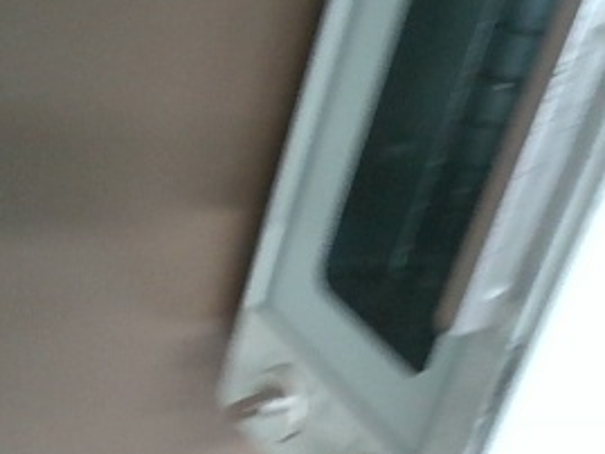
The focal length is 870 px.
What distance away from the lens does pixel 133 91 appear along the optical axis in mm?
414

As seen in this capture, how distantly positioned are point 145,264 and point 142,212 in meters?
0.030

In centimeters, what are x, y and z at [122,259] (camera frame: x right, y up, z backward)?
(-8.6, -1.7, -45.2)

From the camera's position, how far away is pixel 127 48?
1.323 ft

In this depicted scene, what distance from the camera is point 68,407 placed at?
18.80 inches

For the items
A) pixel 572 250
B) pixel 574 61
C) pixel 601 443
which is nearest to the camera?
pixel 574 61

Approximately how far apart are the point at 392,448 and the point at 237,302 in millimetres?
159

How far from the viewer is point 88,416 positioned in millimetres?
488

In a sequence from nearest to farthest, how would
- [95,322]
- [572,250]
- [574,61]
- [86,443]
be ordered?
[574,61] → [572,250] → [95,322] → [86,443]

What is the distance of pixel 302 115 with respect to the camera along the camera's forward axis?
44.1 cm

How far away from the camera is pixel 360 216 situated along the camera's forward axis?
432 millimetres

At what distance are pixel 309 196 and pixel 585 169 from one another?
0.591ft

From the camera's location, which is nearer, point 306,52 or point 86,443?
point 306,52

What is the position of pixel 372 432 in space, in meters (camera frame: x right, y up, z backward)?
(0.031, -0.093, -0.387)

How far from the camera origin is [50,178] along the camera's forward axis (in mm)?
413

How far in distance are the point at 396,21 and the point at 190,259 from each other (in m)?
0.166

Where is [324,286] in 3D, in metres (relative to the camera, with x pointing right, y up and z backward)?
(0.012, -0.029, -0.432)

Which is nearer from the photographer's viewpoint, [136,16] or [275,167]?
[136,16]

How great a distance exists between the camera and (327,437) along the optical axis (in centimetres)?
41.3

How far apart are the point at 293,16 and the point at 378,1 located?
5.3cm

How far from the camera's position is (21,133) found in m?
0.398

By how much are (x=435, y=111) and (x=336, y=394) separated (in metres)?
0.146

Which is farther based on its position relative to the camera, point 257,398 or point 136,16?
point 257,398
